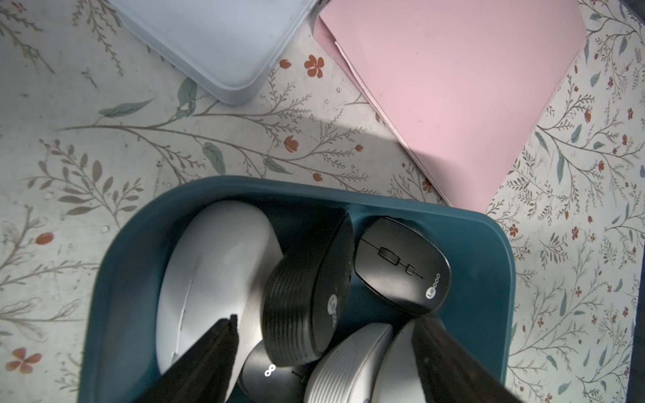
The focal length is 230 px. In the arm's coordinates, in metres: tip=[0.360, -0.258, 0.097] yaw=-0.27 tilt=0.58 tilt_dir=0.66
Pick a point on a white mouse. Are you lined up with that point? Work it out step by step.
White mouse: at (212, 265)
Going straight down, the gripper lands at: (313, 317)
Gap right in the picture ≈ -0.045 m
Gap up in the picture ≈ 0.020 m
Picture right, in the arm's axes = (cos(yaw), sin(yaw)) = (cos(-0.27), sin(-0.27)) = (0.964, -0.267)
Picture up, in the arm's axes = (-sin(yaw), cos(yaw)) = (0.267, 0.964)
Move = gap right × picture right + gap up × picture up = -0.045 × (0.964, -0.267) + 0.020 × (0.267, 0.964) = (-0.038, 0.031) m
Goal = tip + move = (0.360, -0.258) + (-0.038, 0.031) = (0.322, -0.227) m
Distance to move = √((-0.038)² + 0.031²) = 0.049 m
Lined up (within 0.02 m)? 0.049 ≥ 0.02, so no
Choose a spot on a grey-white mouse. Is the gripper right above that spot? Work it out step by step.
Grey-white mouse: at (348, 363)
Going straight down, the gripper lands at: (313, 317)
Gap right in the picture ≈ 0.031 m
Gap up in the picture ≈ -0.044 m
Picture right, in the arm's axes = (cos(yaw), sin(yaw)) = (cos(-0.27), sin(-0.27)) = (0.964, -0.267)
Picture up, in the arm's axes = (-sin(yaw), cos(yaw)) = (0.267, 0.964)
Move = gap right × picture right + gap up × picture up = 0.031 × (0.964, -0.267) + (-0.044) × (0.267, 0.964) = (0.018, -0.051) m
Goal = tip + move = (0.360, -0.258) + (0.018, -0.051) = (0.378, -0.309) m
Distance to move = √(0.018² + (-0.051)²) = 0.054 m
Lined up (within 0.02 m)? 0.054 ≥ 0.02, so no
